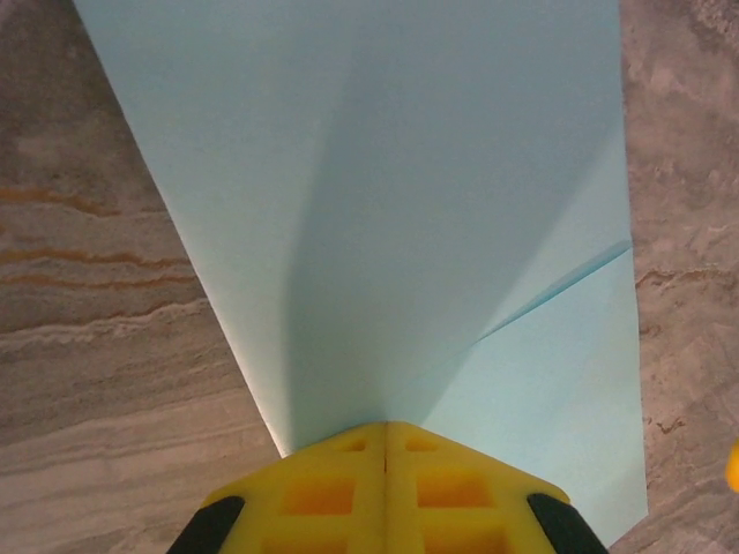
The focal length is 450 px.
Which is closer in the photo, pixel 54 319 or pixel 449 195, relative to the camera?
pixel 54 319

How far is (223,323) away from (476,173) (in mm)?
55

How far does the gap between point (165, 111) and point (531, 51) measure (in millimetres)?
68

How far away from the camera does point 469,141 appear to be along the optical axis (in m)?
0.086

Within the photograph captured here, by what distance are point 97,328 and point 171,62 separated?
1.55 inches

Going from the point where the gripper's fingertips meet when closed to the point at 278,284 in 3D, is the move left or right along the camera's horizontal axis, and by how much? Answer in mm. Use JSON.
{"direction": "left", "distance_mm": 18}

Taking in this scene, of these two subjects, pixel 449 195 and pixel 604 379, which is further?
pixel 604 379

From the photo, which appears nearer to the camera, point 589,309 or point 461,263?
point 461,263

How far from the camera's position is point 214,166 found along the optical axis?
0.068 metres

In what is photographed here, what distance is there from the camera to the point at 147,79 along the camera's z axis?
2.41 inches

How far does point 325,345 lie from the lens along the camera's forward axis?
0.273 feet

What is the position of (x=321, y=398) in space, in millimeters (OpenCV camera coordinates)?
(-10, 23, 85)

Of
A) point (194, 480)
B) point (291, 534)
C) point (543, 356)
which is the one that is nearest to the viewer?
point (291, 534)

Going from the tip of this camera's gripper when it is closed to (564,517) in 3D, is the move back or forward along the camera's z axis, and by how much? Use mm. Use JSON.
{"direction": "back", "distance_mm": 36}

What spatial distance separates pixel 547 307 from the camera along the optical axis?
0.107 m

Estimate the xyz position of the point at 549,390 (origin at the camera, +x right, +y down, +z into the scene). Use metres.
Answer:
(0.044, 0.029, 0.114)

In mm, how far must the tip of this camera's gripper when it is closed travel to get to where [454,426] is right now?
19

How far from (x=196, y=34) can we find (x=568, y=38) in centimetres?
7.2

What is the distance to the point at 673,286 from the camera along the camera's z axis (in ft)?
0.419

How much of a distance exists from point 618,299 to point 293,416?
0.088 meters

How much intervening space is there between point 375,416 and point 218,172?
2.19 inches

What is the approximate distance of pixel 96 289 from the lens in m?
0.065

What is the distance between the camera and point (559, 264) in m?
0.105

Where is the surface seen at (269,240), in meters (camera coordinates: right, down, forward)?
(-0.017, -0.006, 0.074)

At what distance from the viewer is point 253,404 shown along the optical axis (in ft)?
0.261

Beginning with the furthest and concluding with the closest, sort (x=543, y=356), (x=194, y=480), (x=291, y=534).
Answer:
(x=543, y=356), (x=194, y=480), (x=291, y=534)

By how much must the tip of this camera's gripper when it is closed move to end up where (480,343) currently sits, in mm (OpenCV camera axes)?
(22, -21, 7)
